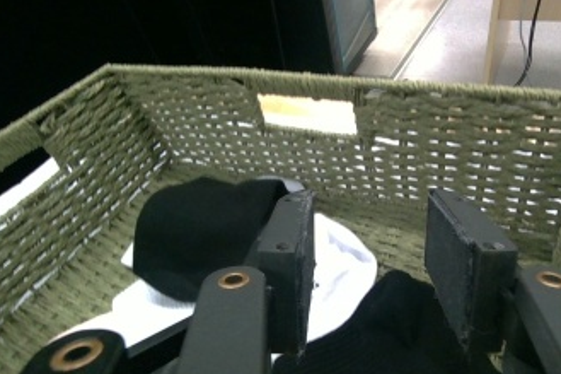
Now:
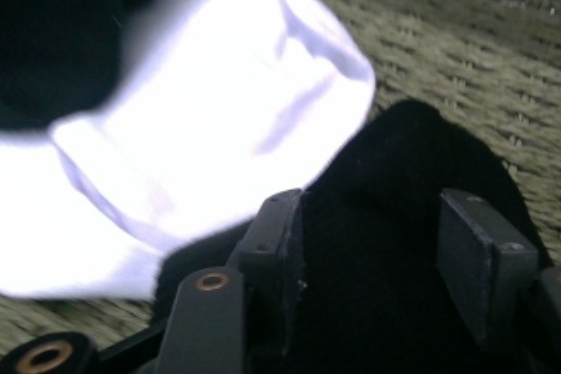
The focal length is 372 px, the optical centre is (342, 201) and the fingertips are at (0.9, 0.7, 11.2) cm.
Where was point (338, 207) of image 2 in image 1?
[362, 331]
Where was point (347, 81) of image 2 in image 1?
[361, 263]
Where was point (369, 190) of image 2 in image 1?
[379, 321]
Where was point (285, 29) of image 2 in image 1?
[327, 241]
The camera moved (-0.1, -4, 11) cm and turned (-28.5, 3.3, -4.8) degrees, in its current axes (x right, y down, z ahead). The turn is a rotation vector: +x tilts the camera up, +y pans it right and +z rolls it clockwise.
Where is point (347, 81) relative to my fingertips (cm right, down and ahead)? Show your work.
In image 1: (361, 263)
Lens distortion: small
Without the rotation = (361, 263) rotated by (28.5, -3.3, 4.8) degrees = (342, 73)
Disparity in y = 73 - 81 = -8 px, too small to triangulate
Estimated depth ~ 14.2 cm
Right of the camera = (x - centre x) * depth / focal length = (347 - 342) * 14.2 / 372 = 0.2 cm
Down from the camera = (y - centre y) * depth / focal length = (81 - 201) * 14.2 / 372 = -4.6 cm
Offset = (right, down, depth) - fingertips = (0.2, -4.6, 14.2) - (0.9, 0.7, 11.2) = (-0.7, -5.3, 3.0) cm
Between the fingers? no
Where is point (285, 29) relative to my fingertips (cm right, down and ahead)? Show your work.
In image 1: (327, 241)
Lens distortion: small
Without the rotation = (327, 241) rotated by (28.5, -3.3, 4.8) degrees = (308, 45)
Disparity in x = 308 - 285 = 23 px
Pixels from centre = 308 - 342 = -34 px
Depth = (focal length * move right - pixels from centre * move ahead) / disparity = (372 * (-0.1) - (-34) * 11) / 23 = (-37.2 - (-374)) / 23 = 336.8 / 23 = 14.6 cm
Right of the camera = (x - centre x) * depth / focal length = (285 - 342) * 14.6 / 372 = -2.2 cm
Down from the camera = (y - centre y) * depth / focal length = (29 - 201) * 14.6 / 372 = -6.8 cm
Offset = (right, down, depth) - fingertips = (-2.2, -6.8, 14.6) - (0.9, 0.7, 11.2) = (-3.1, -7.5, 3.4) cm
Between the fingers? no
